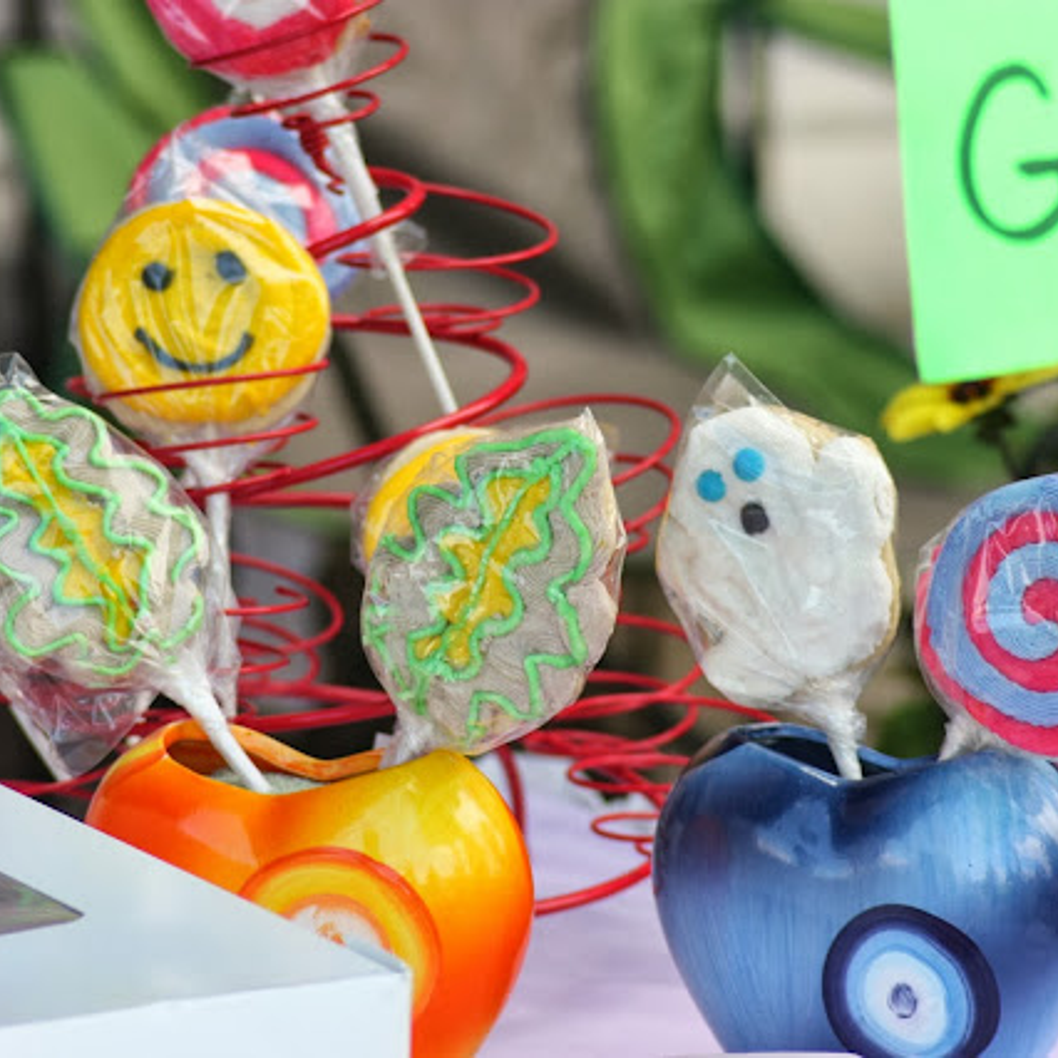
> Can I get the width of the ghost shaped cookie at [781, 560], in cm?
5.7 cm.
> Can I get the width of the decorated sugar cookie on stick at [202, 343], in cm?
6.7 cm.
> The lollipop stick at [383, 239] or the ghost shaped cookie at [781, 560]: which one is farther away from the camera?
The lollipop stick.
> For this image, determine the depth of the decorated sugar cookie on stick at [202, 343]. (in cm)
81.2 cm.
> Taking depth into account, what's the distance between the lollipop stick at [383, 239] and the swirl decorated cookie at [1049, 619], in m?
0.285 m.
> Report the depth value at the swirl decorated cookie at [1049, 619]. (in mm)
711 mm.
